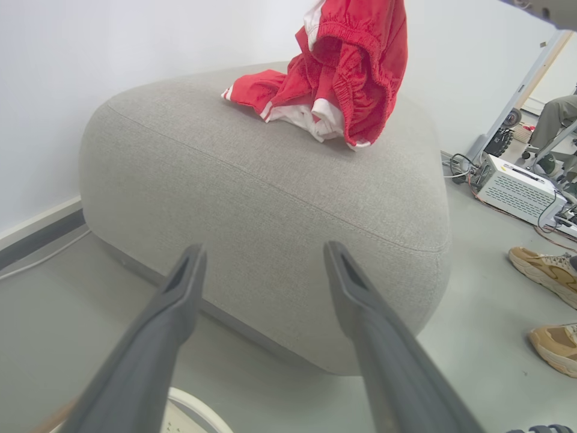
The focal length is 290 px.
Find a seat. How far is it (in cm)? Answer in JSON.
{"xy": [270, 181], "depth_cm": 34.3}
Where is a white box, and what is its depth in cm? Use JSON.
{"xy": [517, 196], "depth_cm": 122.4}
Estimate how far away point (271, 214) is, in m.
0.339
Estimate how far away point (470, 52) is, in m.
1.300
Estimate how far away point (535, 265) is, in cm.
91.6
